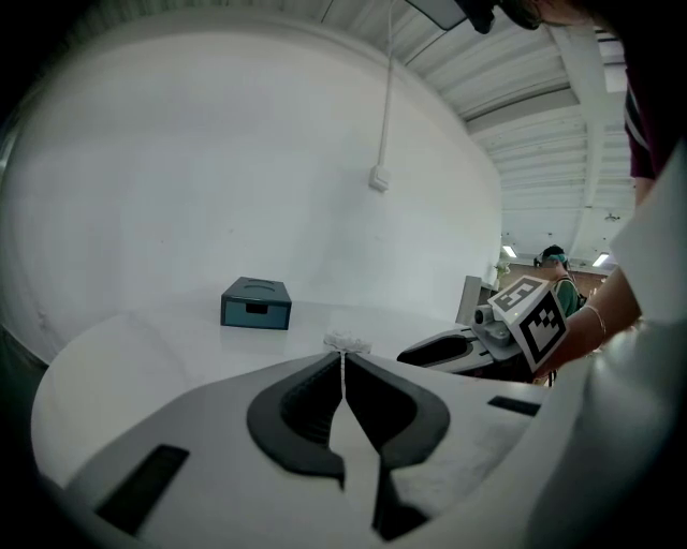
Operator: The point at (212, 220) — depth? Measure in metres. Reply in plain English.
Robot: 0.436m or so.
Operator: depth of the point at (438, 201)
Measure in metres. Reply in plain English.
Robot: 0.878m or so.
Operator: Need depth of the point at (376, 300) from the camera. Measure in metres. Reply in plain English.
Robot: Its depth is about 0.758m.
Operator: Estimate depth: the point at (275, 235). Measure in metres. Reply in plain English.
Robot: It's 0.533m away.
